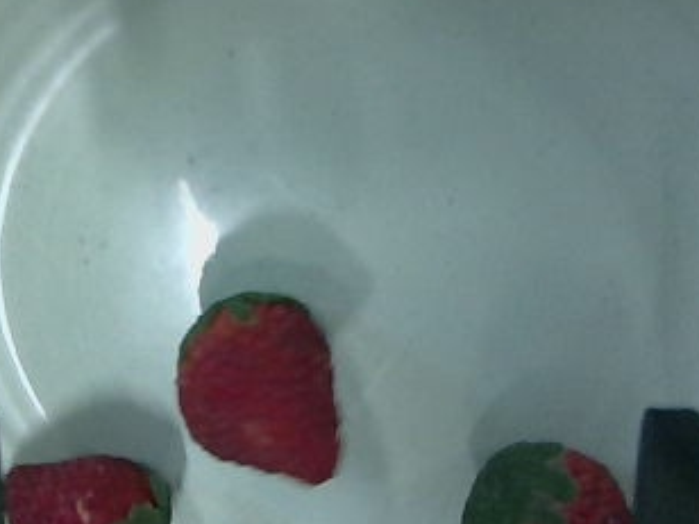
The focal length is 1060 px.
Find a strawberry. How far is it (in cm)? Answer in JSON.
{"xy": [255, 359], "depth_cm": 19.8}
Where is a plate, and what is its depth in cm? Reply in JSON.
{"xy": [400, 53], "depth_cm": 18.5}
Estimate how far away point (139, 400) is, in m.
0.221
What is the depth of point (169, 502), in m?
0.226
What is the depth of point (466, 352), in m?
0.210
